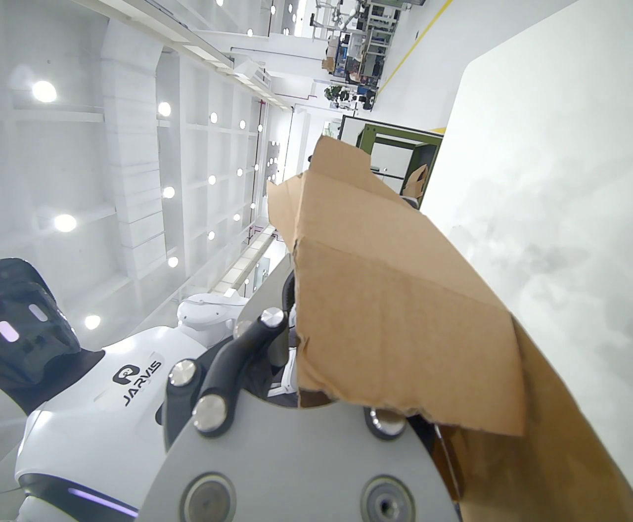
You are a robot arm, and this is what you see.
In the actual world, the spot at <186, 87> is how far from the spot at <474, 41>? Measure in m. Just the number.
5.52
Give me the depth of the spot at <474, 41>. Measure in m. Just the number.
1.47
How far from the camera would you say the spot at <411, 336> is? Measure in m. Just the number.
0.07
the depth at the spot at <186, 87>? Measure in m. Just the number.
4.92
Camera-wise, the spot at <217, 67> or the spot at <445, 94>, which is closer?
spot at <445, 94>
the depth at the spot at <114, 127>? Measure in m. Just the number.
3.78
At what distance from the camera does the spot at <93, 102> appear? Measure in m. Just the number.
3.47
